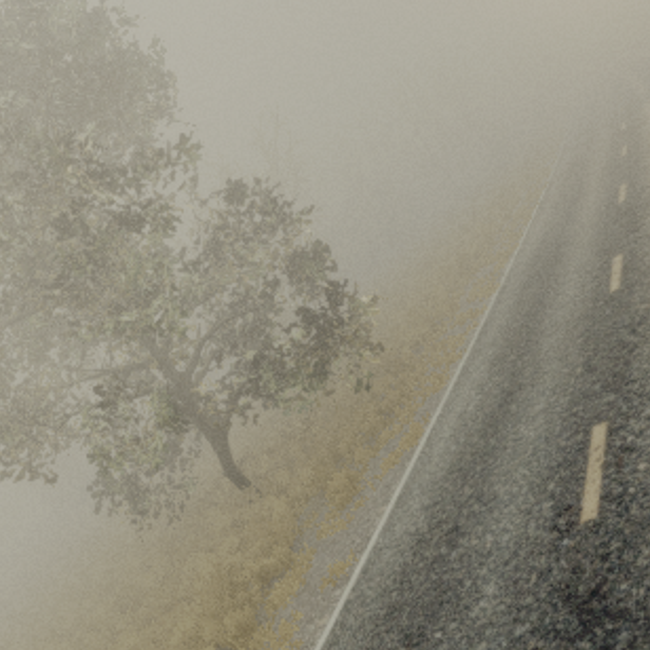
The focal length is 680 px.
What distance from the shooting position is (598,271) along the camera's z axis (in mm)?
12572

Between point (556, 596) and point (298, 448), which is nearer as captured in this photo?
point (556, 596)

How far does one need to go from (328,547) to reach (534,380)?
13.8 ft

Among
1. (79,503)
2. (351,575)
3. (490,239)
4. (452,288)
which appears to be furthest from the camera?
(79,503)

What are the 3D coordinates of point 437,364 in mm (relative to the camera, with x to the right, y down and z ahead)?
(2606, 848, 16056)

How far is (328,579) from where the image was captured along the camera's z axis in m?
9.55

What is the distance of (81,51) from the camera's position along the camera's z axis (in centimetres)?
1373

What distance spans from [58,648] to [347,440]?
8923mm

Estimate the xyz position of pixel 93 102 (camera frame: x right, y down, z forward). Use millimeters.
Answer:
(-5535, -5348, 15528)

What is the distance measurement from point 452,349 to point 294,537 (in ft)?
19.9

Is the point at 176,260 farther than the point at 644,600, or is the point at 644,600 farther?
the point at 176,260

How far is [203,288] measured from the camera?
15215 mm

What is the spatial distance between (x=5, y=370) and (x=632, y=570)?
14979 mm

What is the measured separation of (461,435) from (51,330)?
522 inches

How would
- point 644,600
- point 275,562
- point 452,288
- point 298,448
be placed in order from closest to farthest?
point 644,600, point 275,562, point 298,448, point 452,288

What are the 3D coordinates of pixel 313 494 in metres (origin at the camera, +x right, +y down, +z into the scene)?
(-0.28, 3.44, 14.23)

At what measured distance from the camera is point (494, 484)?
8.28 meters

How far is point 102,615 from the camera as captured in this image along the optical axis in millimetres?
16826

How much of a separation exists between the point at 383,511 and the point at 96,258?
6.41m

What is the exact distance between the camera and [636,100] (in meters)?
30.7

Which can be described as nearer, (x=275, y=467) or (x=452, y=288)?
(x=275, y=467)

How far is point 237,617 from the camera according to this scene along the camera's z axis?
10.1m

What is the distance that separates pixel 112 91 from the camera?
14.5 meters
